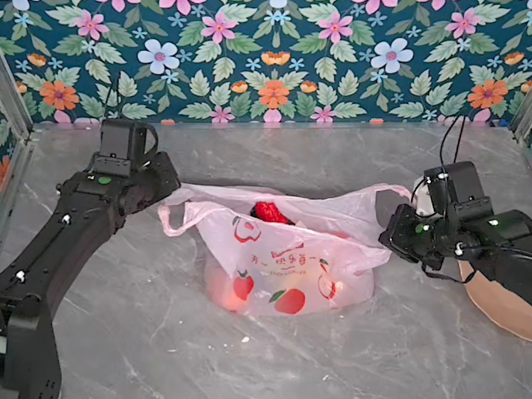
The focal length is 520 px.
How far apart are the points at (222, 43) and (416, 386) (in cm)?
74.9
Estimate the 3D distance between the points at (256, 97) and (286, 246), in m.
0.470
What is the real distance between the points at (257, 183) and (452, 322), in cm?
47.0
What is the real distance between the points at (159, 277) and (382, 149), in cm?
57.9
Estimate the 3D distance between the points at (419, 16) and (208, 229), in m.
0.617
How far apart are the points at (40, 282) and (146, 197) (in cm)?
32.5
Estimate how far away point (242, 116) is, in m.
1.242
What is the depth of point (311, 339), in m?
0.913
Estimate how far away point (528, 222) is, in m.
0.615
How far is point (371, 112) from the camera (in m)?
1.240
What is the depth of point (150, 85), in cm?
118.1
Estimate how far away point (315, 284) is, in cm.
90.7
